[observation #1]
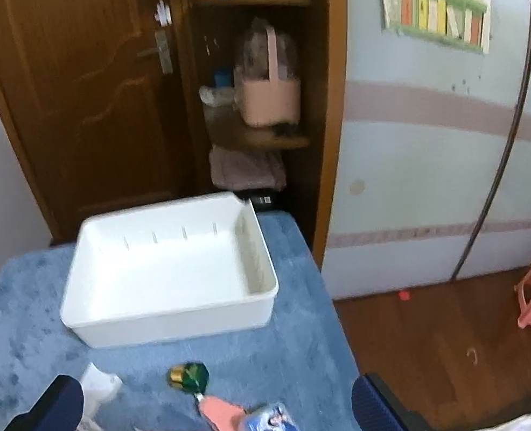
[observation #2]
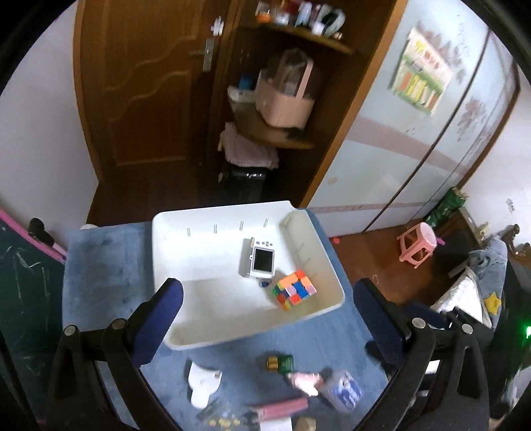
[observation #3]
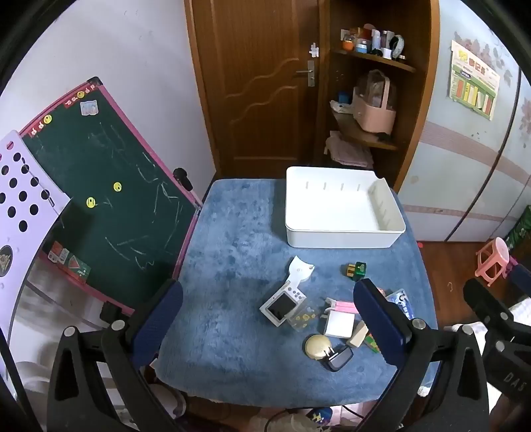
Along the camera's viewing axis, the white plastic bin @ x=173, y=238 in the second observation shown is 40 centimetres out.
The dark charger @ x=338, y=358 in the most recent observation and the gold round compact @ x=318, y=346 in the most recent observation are 5 centimetres apart.
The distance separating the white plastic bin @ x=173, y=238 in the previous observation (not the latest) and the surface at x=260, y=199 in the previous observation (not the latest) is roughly 86 centimetres.
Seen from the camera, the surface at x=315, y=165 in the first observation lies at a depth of 94 centimetres.
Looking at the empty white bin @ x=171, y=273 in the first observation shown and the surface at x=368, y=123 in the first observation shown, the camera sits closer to the empty white bin @ x=171, y=273 in the first observation shown.
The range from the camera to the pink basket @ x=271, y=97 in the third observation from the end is 93 centimetres.
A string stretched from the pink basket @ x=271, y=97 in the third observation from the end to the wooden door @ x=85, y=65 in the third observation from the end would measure 81 centimetres.
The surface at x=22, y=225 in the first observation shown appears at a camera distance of 123 centimetres.
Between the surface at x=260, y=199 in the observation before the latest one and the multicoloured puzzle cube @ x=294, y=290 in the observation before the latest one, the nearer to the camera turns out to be the multicoloured puzzle cube @ x=294, y=290 in the observation before the latest one.
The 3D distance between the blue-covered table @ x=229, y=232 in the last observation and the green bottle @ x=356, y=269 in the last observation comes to 34 centimetres.
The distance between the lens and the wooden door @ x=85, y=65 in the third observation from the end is 112 centimetres.
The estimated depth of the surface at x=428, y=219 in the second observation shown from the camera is 184 centimetres.
